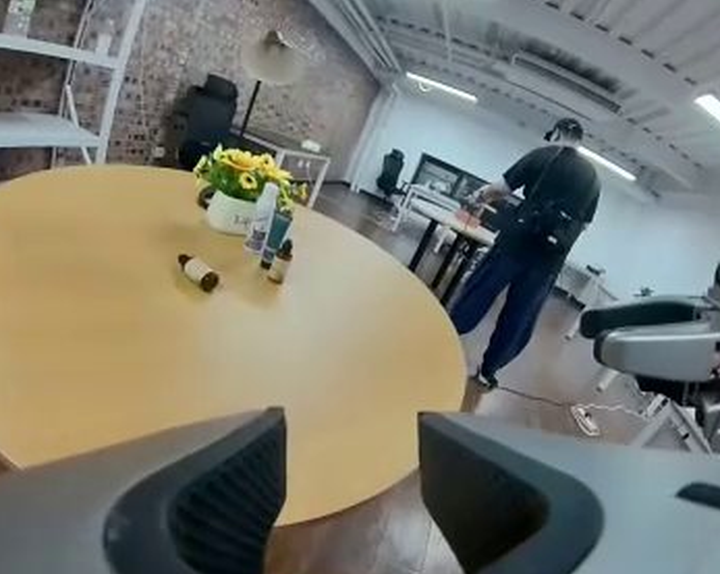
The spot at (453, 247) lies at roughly 3.00 metres from the camera.
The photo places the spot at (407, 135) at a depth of 5.25 metres.
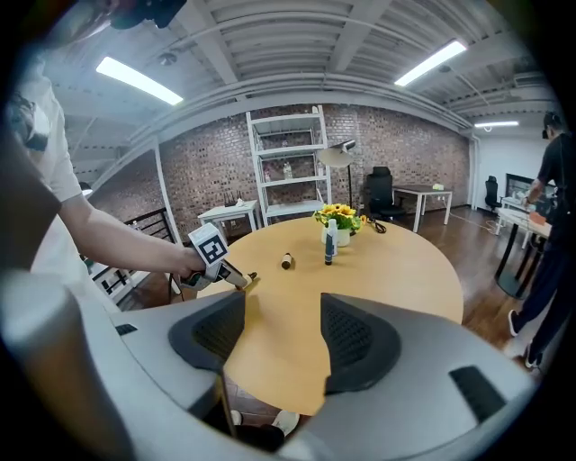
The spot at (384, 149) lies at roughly 2.21 metres from the camera.
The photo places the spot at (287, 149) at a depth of 1.66 metres.
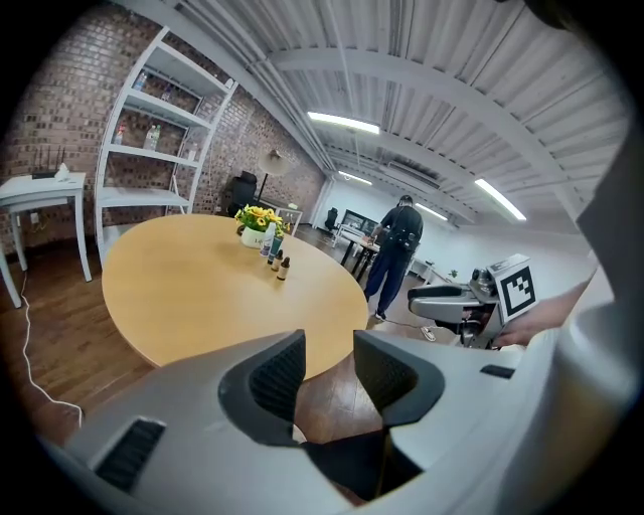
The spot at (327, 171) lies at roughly 5.33 metres from the camera.
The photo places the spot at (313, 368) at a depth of 0.25 metres.
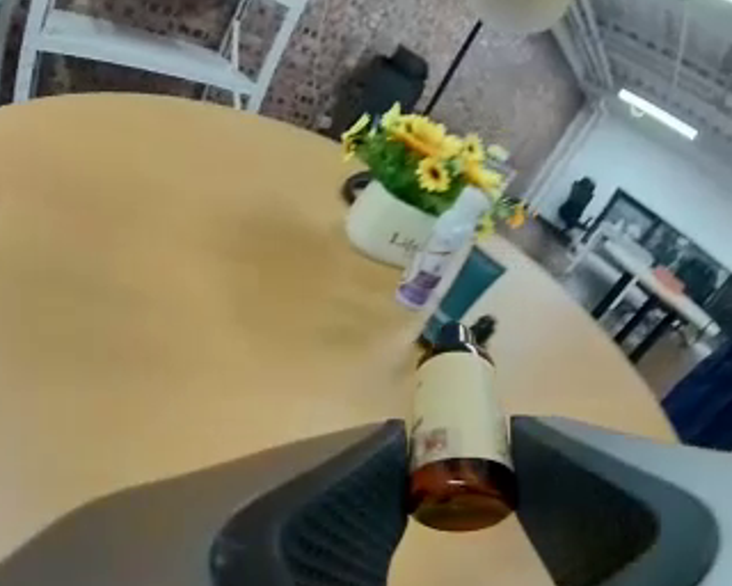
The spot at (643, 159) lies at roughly 3.95 metres from the camera.
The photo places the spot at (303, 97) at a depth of 2.27 metres.
